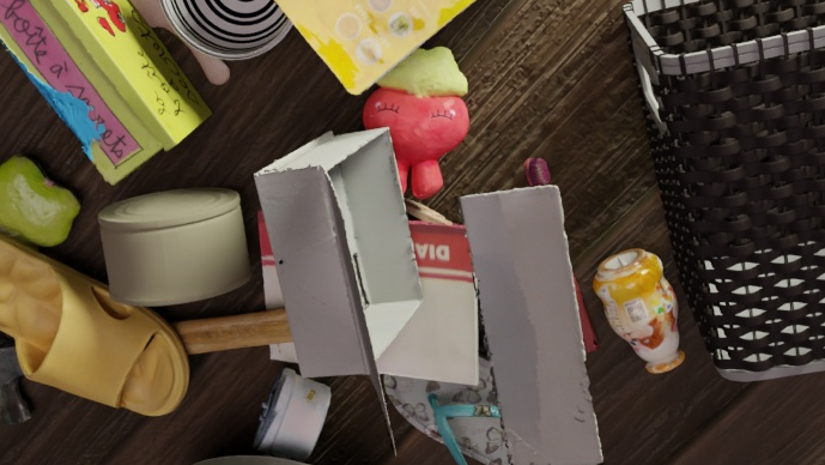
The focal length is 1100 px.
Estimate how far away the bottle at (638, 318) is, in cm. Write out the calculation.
Opposite edges: (617, 252), (669, 371)
True size: about 11.5 cm
Size in the image = sqrt((669 - 617)^2 + (371 - 252)^2) = 130 px
Depth = focal length * true size / size in the image = 1100 * 11.5 / 130 = 97.3 cm
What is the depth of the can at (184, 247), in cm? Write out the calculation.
Opposite edges: (101, 245), (247, 245)
True size: about 12.8 cm
Size in the image = 247 - 101 = 146 px
Depth = focal length * true size / size in the image = 1100 * 12.8 / 146 = 96.4 cm
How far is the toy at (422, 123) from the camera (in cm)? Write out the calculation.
Opposite edges: (422, 48), (422, 200)
True size: about 13.1 cm
Size in the image = 200 - 48 = 152 px
Depth = focal length * true size / size in the image = 1100 * 13.1 / 152 = 94.8 cm
